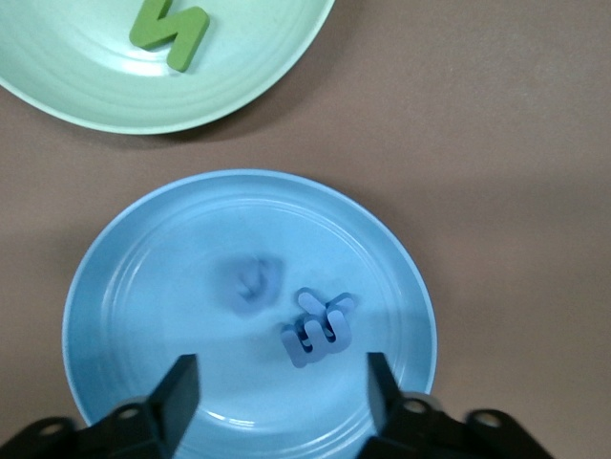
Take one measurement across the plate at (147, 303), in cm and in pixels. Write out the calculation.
Real span ≈ 19.4 cm
Opposite edges: (65, 314), (432, 314)
Span in the image = 432 - 65 = 367 px
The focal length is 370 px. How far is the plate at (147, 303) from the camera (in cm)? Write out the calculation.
Distance = focal length · real span / span in the image = 370 · 19.4 / 367 = 19.6 cm
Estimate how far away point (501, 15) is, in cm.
19.2
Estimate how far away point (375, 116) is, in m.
0.202
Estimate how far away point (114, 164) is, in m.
0.208
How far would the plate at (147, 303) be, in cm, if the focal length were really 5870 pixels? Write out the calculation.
Distance = focal length · real span / span in the image = 5870 · 19.4 / 367 = 310.3 cm
